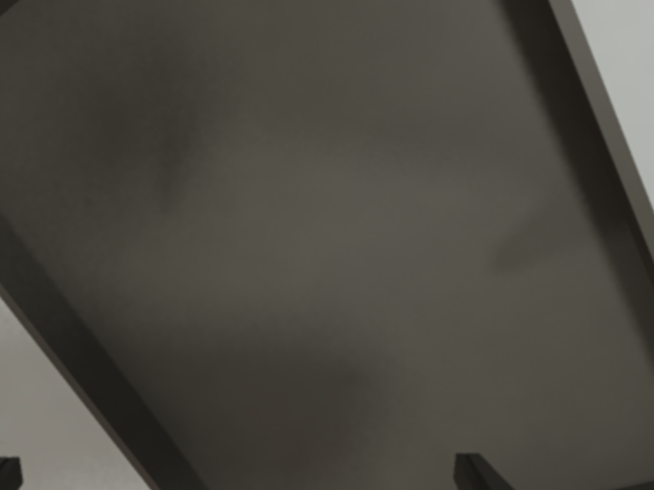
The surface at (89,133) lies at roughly 18.4 cm from the camera.
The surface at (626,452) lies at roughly 19.3 cm from the camera.
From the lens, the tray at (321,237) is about 18.3 cm away.
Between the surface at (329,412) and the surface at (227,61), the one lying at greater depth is the surface at (329,412).
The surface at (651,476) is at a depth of 19.5 cm.
